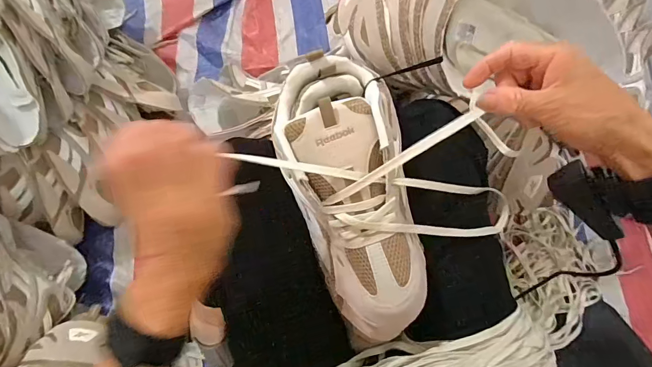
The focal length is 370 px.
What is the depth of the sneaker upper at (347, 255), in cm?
34.8
